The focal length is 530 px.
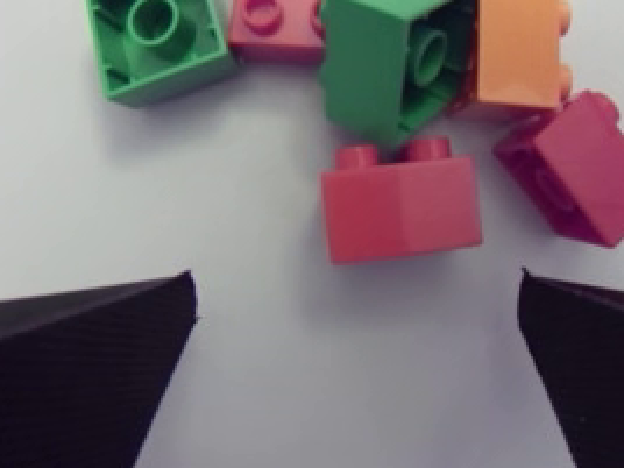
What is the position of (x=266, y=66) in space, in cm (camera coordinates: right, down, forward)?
(-1.2, -4.4, 13.5)

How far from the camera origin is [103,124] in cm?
13.9

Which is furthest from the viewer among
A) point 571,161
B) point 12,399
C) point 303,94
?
point 303,94

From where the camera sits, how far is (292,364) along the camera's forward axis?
143 mm

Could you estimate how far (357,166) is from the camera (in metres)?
0.107

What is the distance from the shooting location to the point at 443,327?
0.456 ft

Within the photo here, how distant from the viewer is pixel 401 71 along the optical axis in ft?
0.315

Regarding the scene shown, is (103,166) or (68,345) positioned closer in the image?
(68,345)

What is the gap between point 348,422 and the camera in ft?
0.471

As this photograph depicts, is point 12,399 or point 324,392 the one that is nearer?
point 12,399

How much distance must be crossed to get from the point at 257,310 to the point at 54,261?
63 mm

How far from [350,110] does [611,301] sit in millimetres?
68

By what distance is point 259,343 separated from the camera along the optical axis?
0.468ft

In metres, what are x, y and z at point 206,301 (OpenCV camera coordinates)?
(-0.029, 0.019, 0.142)

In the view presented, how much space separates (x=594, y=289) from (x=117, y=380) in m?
0.081

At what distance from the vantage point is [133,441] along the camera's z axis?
88 millimetres

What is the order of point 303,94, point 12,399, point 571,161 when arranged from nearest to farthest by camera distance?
1. point 12,399
2. point 571,161
3. point 303,94

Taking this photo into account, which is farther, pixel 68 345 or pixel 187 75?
pixel 187 75

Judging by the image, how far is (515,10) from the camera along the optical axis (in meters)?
0.099

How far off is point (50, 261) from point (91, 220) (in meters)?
0.020

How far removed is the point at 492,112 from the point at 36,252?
13.4 centimetres

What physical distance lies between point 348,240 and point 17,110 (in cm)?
11.0

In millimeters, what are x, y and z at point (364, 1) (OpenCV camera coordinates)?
(9, -43, 91)
